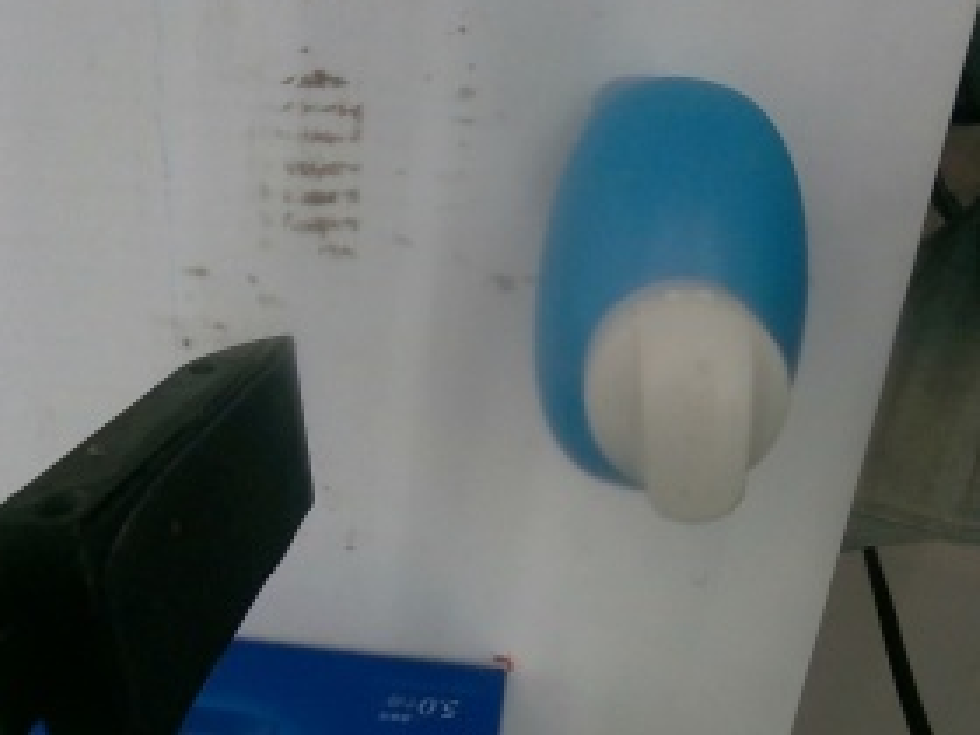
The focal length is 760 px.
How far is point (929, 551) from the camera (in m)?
1.084
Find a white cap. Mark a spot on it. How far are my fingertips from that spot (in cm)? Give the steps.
Where the fingertips would meet: at (639, 366), depth: about 11.4 cm
White cap: at (684, 365), depth: about 11.5 cm
Ahead = object depth - fingertip depth = 11.5 - 11.4 = 0.1 cm
Right of the fingertips: about 0.7 cm
Down from the fingertips: about 0.0 cm
Straight-line distance = sqrt(ahead^2 + right^2 + down^2) = sqrt(0.1^2 + 0.7^2 + 0.0^2) = 0.7 cm
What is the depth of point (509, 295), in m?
0.310
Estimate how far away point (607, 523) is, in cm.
34.0
